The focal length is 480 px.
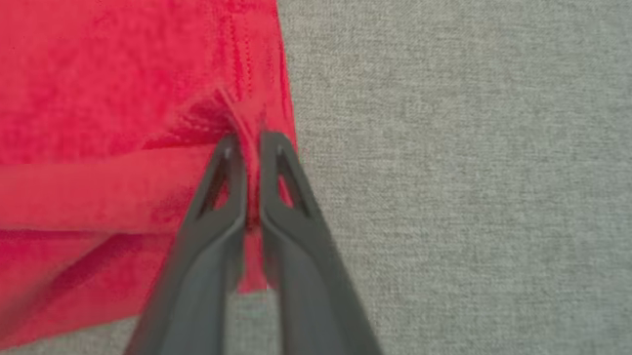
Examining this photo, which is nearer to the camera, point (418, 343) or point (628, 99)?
point (418, 343)

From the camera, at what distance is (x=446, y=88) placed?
7.06 inches

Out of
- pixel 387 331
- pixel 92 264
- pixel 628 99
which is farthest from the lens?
pixel 628 99

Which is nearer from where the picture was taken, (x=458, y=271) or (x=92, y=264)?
(x=92, y=264)

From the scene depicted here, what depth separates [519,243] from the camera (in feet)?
0.576

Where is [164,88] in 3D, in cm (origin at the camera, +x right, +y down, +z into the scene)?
(-4.9, -2.9, 15.2)

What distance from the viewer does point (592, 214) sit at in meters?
0.182

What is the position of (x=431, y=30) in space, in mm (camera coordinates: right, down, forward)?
(42, -54, 182)

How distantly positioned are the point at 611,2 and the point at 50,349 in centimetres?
23.7

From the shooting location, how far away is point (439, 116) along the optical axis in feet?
0.580

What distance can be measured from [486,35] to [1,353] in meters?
0.196

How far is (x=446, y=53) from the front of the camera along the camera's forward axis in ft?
0.597

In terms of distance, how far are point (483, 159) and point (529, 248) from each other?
32mm

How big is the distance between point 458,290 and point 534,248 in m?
0.030

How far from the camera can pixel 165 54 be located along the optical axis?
0.505 ft

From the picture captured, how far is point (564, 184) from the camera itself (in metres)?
0.182

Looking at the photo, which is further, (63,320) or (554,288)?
(554,288)

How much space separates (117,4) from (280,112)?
69mm

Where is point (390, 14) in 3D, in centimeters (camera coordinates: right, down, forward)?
(2.8, -6.1, 18.0)

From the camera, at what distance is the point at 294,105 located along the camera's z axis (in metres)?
0.167

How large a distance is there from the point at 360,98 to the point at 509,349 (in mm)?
92

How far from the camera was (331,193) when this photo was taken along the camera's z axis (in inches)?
6.48

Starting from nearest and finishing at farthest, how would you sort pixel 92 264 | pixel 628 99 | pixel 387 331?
pixel 92 264, pixel 387 331, pixel 628 99
